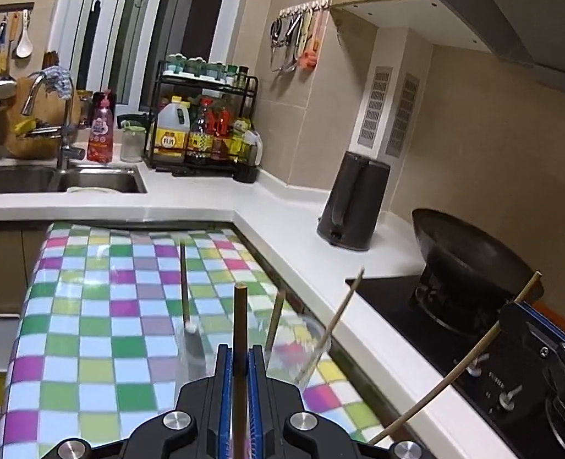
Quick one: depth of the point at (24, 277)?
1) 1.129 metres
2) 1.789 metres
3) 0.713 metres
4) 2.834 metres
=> 3
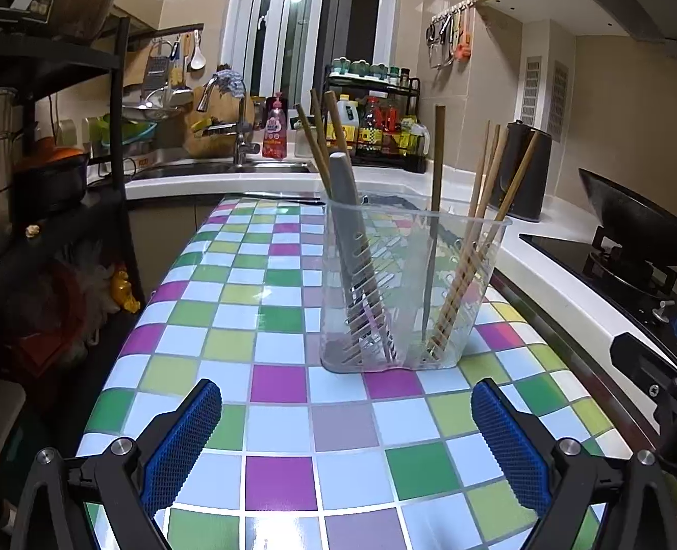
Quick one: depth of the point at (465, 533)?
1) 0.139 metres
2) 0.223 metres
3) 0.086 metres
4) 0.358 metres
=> 1
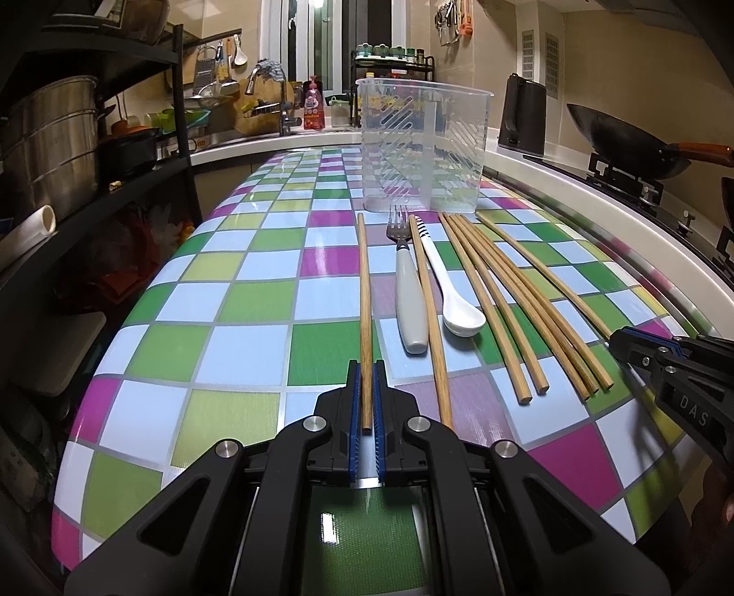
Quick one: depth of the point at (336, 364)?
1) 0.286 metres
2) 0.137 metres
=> 2
